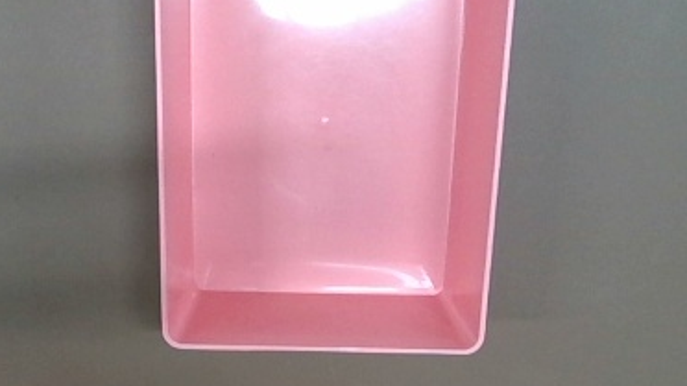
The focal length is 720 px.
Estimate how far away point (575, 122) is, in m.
0.59
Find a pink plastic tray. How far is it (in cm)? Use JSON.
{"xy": [337, 28], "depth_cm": 57.0}
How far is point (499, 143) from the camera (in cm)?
49.3
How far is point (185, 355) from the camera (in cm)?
64.8
